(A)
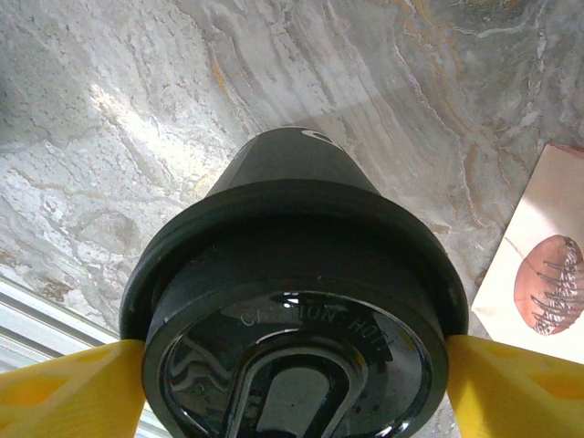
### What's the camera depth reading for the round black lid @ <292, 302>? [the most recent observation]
0.071m.

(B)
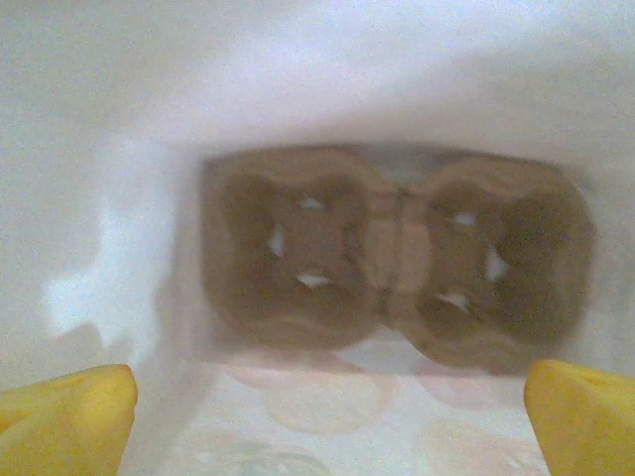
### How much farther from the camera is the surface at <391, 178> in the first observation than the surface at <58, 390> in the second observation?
0.111m.

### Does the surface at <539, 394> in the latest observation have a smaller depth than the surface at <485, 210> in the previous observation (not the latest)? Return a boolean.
True

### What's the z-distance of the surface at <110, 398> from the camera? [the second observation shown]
0.085m.

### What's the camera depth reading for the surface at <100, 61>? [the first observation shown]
0.158m.

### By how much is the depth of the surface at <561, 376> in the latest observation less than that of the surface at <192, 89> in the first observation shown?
0.084m.

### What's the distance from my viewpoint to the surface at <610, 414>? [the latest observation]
0.067m.

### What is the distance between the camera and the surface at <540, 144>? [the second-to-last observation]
0.180m.

